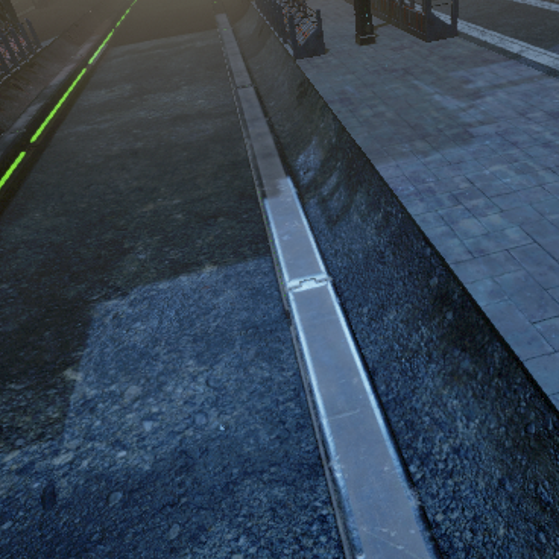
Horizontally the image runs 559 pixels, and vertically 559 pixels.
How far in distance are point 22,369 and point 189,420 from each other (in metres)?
2.96

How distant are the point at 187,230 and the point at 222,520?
599 centimetres

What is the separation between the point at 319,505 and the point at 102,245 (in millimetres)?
7003

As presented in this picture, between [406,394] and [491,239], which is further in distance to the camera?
[491,239]

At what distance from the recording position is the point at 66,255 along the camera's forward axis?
9994 millimetres

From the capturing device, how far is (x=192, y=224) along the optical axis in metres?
10.1

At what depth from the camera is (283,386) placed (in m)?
6.31

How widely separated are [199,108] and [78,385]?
11370mm

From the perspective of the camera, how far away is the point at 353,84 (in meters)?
12.0

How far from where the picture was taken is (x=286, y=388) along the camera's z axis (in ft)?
20.6

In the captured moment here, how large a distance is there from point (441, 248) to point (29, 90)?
19.2 metres

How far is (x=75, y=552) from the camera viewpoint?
5.27 metres

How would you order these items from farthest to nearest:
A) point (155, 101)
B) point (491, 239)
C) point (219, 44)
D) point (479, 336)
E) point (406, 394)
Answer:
point (219, 44) → point (155, 101) → point (491, 239) → point (406, 394) → point (479, 336)

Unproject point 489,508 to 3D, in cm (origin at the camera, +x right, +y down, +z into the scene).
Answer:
(194, 208, 435)

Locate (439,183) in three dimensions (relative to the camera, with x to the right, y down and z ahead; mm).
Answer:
(2566, -1547, 7391)

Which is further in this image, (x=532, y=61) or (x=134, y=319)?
(x=532, y=61)

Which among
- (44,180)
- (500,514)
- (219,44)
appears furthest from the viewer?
(219,44)

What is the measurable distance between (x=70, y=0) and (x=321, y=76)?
1450 inches

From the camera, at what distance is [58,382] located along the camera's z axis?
7.25 m

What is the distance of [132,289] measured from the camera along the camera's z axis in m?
8.66

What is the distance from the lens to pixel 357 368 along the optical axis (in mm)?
5333

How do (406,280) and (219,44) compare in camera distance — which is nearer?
(406,280)

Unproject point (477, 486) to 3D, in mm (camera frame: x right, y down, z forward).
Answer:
(1900, 1956, 4523)
